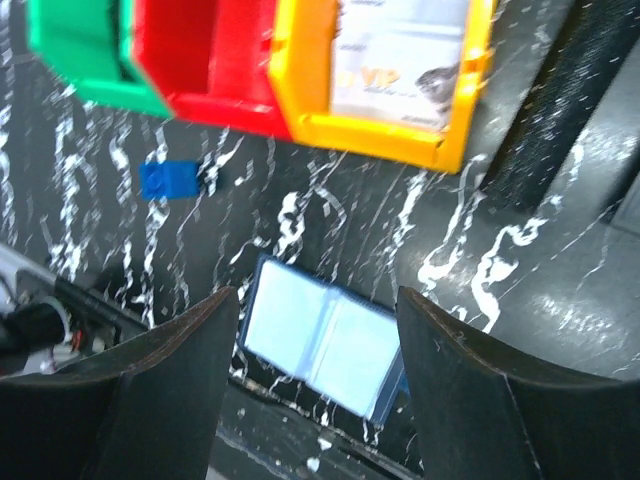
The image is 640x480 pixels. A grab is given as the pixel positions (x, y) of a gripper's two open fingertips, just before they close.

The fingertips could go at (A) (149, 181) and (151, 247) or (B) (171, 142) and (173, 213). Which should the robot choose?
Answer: B

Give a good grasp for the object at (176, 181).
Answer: [[159, 200], [201, 158]]

